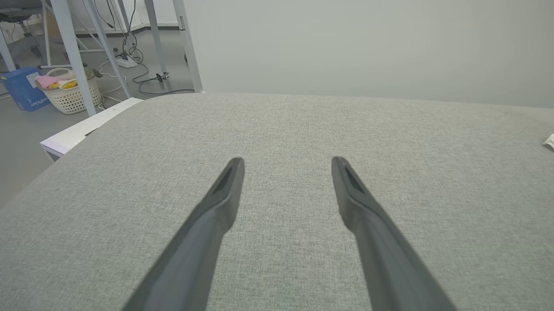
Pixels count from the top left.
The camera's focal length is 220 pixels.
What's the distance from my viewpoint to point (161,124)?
33.0cm.
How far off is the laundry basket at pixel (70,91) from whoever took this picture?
103.7cm.
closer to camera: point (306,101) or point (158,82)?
Point (306,101).
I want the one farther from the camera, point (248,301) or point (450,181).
Point (450,181).
